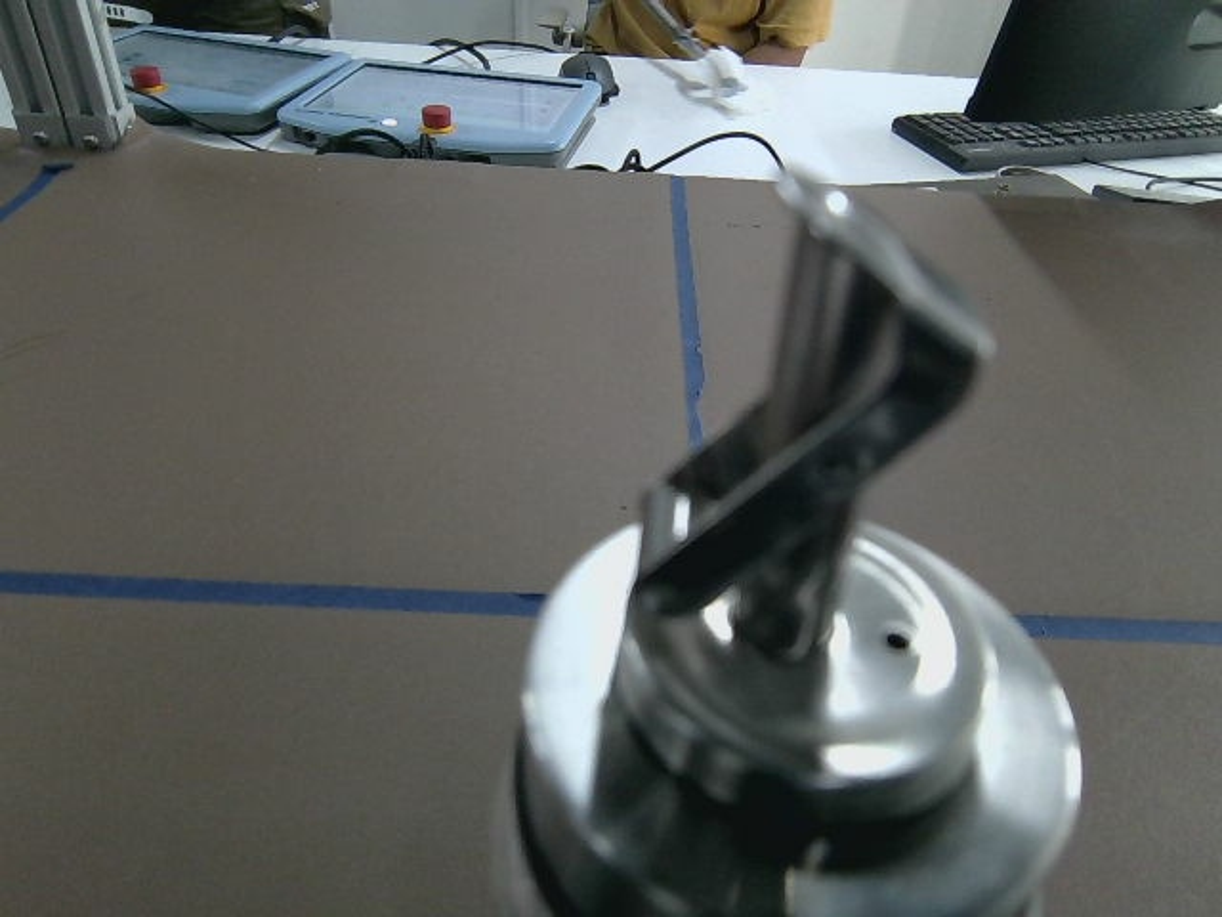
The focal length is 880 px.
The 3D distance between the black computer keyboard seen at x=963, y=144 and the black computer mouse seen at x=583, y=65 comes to 17.9 inches.
